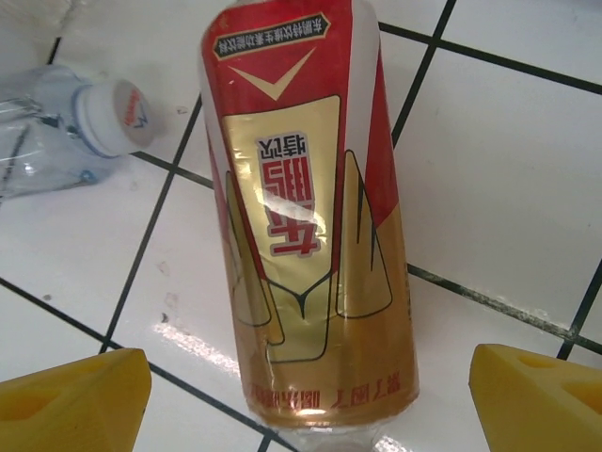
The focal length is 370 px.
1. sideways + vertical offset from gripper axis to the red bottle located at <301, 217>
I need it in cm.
0.2 to the left, then 2.6 up
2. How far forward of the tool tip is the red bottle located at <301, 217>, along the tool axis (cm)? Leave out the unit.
3.4
